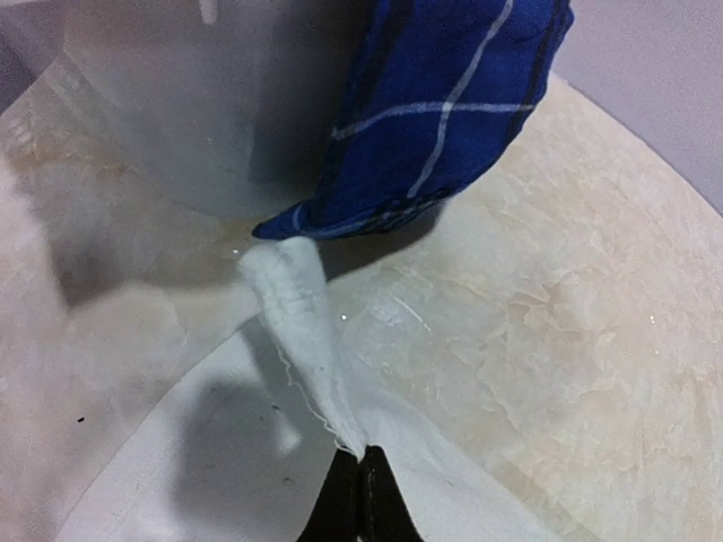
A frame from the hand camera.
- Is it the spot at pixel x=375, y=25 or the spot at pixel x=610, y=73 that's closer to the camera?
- the spot at pixel x=375, y=25
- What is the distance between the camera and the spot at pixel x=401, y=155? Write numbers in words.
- ten centimetres
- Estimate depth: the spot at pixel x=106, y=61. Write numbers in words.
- seven centimetres
